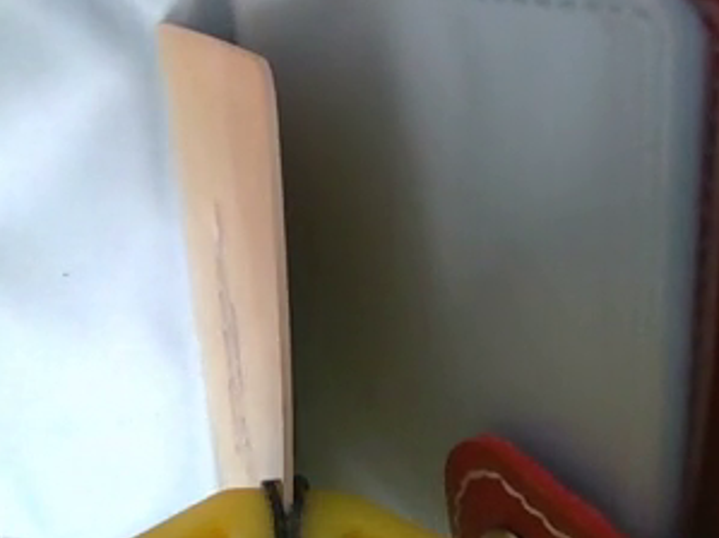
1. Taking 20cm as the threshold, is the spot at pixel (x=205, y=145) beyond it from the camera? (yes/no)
No
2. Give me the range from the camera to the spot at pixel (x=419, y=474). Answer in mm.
118
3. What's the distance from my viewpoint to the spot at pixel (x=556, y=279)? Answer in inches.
3.8
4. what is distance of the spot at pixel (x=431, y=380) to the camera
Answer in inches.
4.4
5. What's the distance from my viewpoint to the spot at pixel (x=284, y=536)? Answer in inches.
3.2
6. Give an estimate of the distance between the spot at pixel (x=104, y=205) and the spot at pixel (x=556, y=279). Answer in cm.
6.5
